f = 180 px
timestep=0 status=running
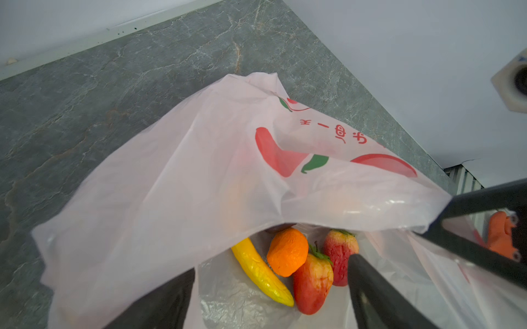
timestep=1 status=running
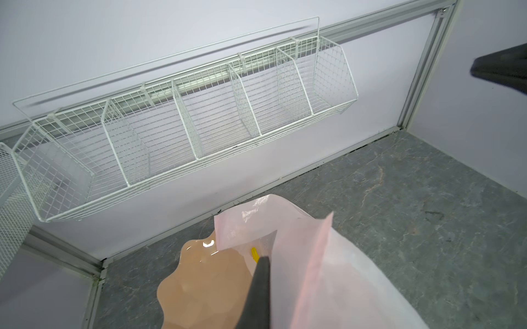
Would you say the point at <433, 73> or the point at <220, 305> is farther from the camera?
The point at <433, 73>

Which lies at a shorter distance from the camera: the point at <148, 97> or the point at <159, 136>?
The point at <148, 97>

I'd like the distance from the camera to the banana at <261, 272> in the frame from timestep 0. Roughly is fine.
24 centimeters

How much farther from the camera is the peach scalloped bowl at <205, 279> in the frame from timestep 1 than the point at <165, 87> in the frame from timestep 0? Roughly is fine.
15 centimeters

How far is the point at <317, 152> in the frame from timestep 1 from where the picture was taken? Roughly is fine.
68 centimeters

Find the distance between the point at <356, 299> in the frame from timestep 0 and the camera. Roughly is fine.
9 centimeters

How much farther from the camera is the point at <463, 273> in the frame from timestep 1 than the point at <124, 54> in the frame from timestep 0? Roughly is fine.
9 centimeters

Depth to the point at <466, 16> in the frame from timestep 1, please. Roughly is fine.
52 centimeters

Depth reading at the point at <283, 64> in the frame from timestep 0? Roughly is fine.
41 centimeters

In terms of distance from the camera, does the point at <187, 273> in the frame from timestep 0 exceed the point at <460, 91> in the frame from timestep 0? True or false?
False

